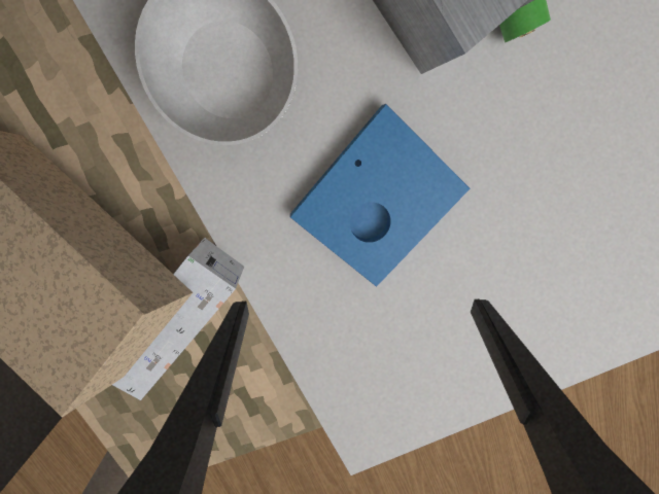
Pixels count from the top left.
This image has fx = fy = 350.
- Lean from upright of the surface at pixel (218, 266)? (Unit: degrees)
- 0 degrees.
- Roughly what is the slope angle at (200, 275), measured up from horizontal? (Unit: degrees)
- 0 degrees.
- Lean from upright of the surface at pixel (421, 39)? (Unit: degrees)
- 0 degrees.
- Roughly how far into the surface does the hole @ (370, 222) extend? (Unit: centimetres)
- 1.0 cm.
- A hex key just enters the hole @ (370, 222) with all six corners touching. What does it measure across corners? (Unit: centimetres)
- 3.0 cm.
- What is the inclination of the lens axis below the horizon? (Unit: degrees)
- 71 degrees.
